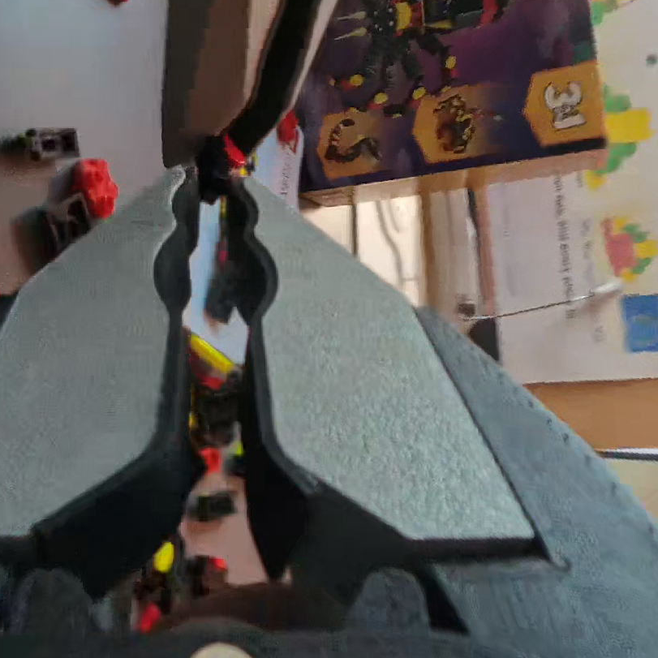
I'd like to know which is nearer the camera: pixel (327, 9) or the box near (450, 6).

pixel (327, 9)

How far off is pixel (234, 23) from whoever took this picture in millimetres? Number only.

120

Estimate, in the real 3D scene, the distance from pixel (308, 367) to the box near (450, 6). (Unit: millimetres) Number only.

279

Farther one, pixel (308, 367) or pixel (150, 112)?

pixel (150, 112)

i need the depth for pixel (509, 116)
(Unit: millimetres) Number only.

302

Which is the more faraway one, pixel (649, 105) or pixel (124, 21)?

pixel (649, 105)

